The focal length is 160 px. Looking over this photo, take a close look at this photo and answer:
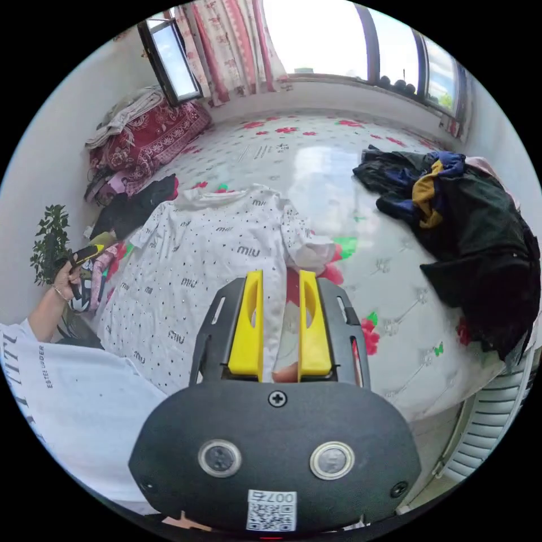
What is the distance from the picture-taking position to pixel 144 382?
0.251 m

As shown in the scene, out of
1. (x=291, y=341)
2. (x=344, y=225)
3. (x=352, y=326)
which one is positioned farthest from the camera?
(x=344, y=225)

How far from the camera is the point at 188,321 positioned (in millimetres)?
305

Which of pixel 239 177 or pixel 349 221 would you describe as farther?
pixel 239 177

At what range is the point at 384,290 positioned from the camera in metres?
0.268

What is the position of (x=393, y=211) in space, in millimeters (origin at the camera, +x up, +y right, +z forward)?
(176, 330, 329)

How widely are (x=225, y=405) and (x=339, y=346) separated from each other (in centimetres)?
5.3

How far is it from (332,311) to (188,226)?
48.5 centimetres

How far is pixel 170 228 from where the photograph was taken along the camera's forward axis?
0.450 metres

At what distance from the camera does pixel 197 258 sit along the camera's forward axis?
0.373 m

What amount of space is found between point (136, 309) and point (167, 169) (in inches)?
36.27

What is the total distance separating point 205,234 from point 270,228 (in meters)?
0.182

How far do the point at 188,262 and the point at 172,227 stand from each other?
18.4 centimetres

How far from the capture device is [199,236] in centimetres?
40.4

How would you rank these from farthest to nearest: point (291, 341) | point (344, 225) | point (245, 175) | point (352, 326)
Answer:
point (245, 175)
point (344, 225)
point (291, 341)
point (352, 326)

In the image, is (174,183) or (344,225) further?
(174,183)

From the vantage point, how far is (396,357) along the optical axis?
211mm

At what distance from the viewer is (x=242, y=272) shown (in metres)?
0.331

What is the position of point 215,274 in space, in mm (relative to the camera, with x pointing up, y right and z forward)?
(6, -124, 343)

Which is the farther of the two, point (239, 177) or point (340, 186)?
point (239, 177)

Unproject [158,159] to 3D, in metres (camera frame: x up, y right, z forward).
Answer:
(0.814, -0.774, 0.749)

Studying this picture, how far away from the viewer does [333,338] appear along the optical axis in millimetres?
69

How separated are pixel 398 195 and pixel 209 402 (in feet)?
1.889
